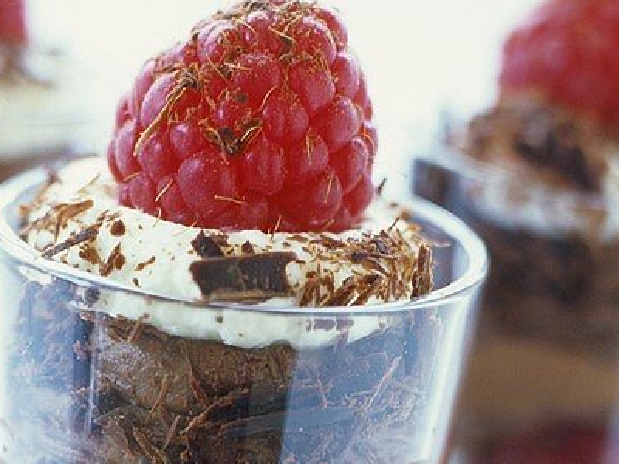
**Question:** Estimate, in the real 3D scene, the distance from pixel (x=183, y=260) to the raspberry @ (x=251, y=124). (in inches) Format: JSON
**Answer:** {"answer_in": 0.6}

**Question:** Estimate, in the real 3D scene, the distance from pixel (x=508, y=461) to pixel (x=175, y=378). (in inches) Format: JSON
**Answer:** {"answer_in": 2.8}

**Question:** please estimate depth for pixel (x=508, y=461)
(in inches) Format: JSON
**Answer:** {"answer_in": 13.2}

